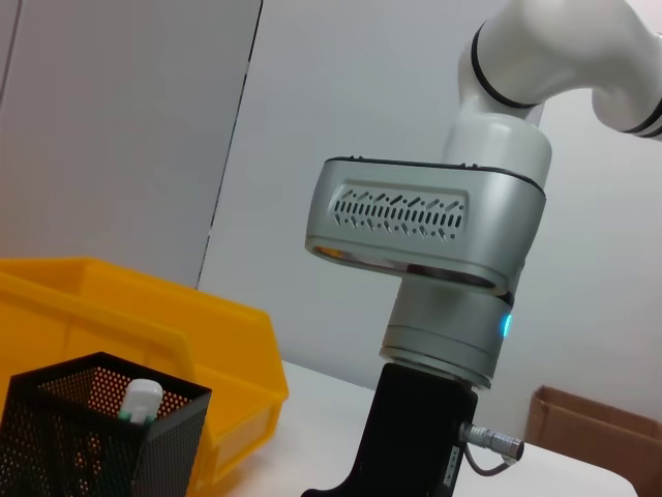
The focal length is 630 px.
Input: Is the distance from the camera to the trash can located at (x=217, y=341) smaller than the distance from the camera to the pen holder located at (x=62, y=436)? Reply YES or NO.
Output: NO
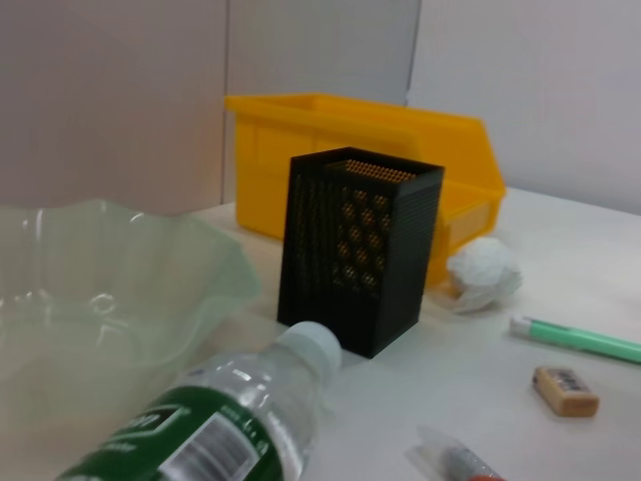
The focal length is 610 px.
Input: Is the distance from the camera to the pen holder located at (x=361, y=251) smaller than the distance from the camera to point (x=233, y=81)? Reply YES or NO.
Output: YES
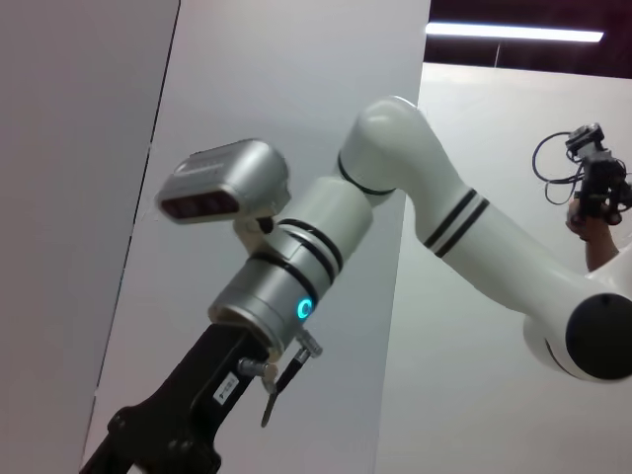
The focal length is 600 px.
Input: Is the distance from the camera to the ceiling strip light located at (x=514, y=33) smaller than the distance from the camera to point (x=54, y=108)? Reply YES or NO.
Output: NO
